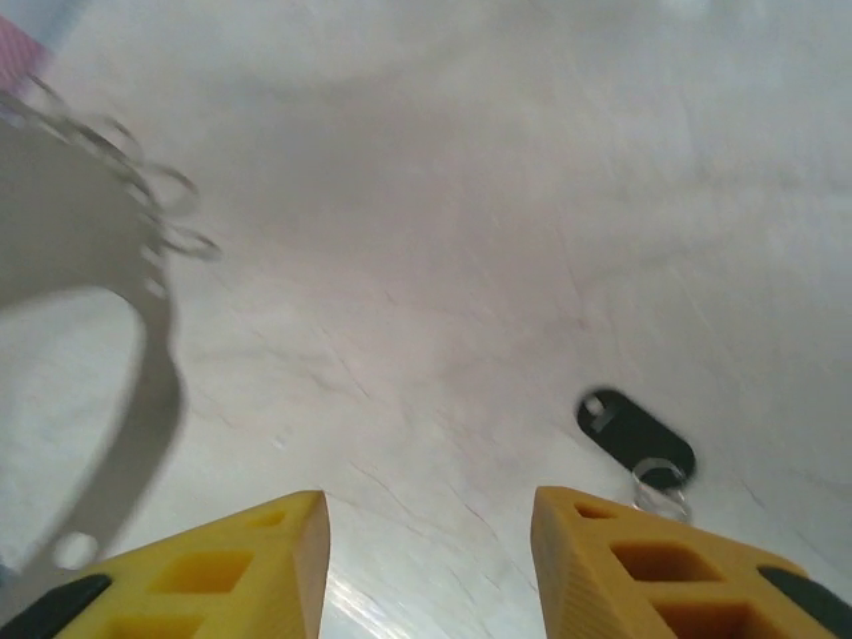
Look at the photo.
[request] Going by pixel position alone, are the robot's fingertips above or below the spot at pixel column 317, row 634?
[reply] In the image, the robot's fingertips are above the spot at pixel column 317, row 634.
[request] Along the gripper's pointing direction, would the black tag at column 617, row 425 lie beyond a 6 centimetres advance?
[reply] yes
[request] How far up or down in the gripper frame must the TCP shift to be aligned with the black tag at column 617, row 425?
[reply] You'd move 5.3 centimetres down.
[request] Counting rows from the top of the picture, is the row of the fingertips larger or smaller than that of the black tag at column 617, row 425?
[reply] The row number is larger for the fingertips.
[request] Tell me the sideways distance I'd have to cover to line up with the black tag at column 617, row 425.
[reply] 7.5 centimetres right, roughly.
